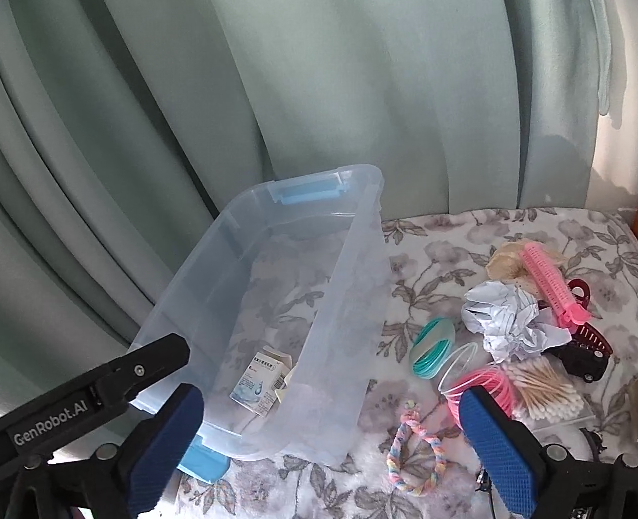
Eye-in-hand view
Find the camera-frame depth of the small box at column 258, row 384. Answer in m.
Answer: Approx. 0.338 m.
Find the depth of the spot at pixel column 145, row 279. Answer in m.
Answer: Approx. 0.351 m.
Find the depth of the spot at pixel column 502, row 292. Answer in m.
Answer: Approx. 0.239 m.
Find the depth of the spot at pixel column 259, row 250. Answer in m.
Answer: Approx. 0.426 m.
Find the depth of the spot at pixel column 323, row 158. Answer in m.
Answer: Approx. 0.419 m.
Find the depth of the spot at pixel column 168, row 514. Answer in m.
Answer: Approx. 0.259 m.
